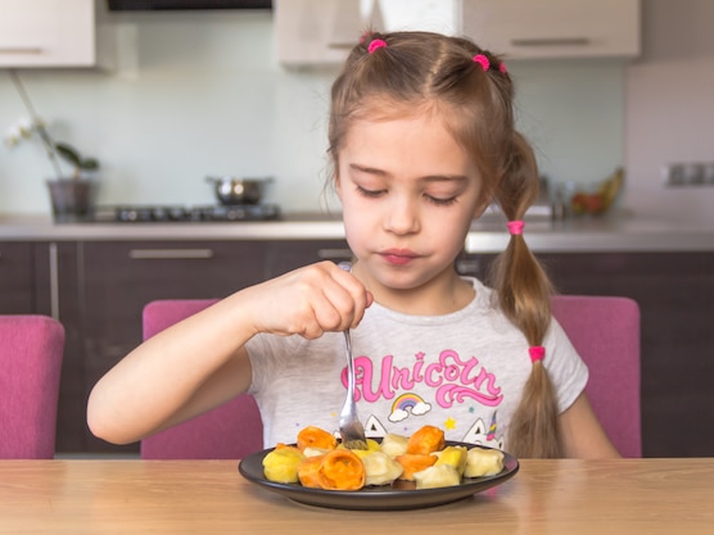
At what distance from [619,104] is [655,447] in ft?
4.02

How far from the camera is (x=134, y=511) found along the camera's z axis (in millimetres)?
863

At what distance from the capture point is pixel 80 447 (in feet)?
10.5

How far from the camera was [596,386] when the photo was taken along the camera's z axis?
1.48 meters

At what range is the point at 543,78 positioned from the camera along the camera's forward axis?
3.62m

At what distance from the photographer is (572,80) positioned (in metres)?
3.62

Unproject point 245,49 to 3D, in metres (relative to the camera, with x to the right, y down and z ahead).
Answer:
(-0.36, -0.72, 3.69)

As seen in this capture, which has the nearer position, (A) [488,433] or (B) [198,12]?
(A) [488,433]

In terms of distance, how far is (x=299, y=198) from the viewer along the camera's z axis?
373 centimetres

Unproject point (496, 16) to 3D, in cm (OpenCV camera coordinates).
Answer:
(40, -73, 326)

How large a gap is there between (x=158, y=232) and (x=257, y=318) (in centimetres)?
215

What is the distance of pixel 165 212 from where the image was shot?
3.37 metres

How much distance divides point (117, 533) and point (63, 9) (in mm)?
2798

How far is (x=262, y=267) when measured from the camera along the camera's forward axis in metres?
3.16

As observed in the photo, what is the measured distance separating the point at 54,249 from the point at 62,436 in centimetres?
53

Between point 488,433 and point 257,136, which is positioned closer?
point 488,433

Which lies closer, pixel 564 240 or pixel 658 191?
pixel 564 240

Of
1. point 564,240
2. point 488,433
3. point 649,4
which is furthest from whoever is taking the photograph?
point 649,4

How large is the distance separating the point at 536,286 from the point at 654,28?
2379 mm

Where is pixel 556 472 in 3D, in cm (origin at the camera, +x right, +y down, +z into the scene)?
(18, 18, 99)

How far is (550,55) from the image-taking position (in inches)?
129

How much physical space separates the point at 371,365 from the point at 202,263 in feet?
6.11

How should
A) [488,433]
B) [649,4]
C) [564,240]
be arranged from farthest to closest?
[649,4], [564,240], [488,433]
